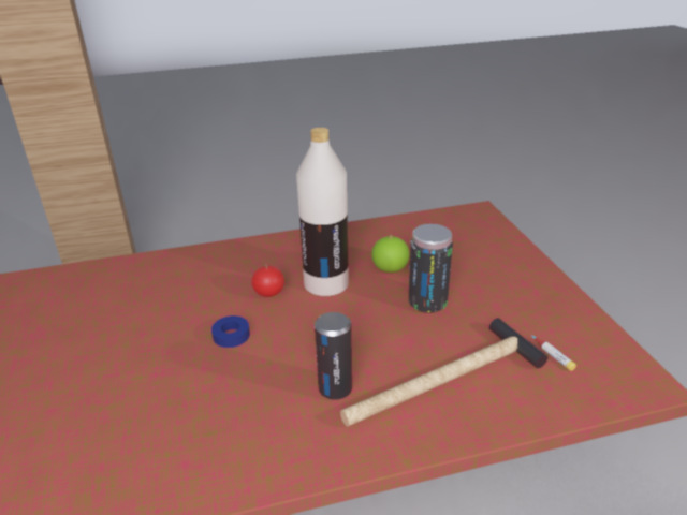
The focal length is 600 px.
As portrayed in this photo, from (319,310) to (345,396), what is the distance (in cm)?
22.8

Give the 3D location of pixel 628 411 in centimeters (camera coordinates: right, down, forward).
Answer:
(41.8, 22.6, 88.0)

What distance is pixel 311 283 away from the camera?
3.728ft

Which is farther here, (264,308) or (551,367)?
(264,308)

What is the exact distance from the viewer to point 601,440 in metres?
1.65

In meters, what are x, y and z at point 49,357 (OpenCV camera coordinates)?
(-0.493, 0.169, 1.009)

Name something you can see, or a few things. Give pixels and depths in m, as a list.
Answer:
- bottle (323,218): 1.051 m
- can (334,355): 0.859 m
- marker (556,354): 0.970 m
- hammer (449,372): 0.925 m

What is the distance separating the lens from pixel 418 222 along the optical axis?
137.2 cm

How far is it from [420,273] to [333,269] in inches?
6.59

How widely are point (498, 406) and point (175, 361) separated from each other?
0.52 meters

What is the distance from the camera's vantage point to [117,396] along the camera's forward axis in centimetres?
92.9

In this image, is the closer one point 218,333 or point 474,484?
point 218,333

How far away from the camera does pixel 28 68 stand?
171.6 cm

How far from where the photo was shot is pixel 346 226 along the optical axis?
109.3 cm

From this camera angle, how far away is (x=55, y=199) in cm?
192.9

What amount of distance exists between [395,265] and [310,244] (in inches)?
7.18

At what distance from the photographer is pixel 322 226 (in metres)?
1.06

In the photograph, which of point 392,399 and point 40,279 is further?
point 40,279
